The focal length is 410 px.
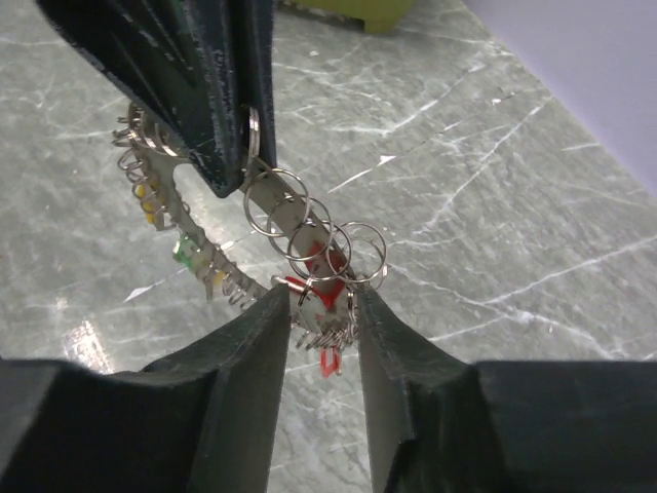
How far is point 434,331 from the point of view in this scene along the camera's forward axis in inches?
16.02

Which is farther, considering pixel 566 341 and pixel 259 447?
pixel 566 341

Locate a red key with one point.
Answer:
(330, 362)

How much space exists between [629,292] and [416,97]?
34.8 cm

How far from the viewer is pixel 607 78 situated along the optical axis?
51.4 centimetres

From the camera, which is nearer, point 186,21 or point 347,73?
point 186,21

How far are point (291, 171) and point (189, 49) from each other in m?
0.34

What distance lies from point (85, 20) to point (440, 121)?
17.82 inches

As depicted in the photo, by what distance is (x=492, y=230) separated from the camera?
46.4cm

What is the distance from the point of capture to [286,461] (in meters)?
0.34

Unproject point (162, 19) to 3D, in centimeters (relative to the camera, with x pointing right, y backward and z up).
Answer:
(-4.9, -11.3, 6.4)

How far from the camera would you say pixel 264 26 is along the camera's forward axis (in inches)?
4.65

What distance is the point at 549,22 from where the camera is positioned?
53.9 cm

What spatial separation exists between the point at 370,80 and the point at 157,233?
0.32 meters

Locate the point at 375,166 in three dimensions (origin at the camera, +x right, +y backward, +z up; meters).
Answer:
(0.046, -0.471, 0.090)

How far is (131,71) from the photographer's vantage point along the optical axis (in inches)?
5.06

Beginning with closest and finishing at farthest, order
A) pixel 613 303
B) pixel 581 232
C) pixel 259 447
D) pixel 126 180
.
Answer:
pixel 259 447, pixel 126 180, pixel 613 303, pixel 581 232

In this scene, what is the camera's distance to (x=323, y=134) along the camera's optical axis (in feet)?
1.56
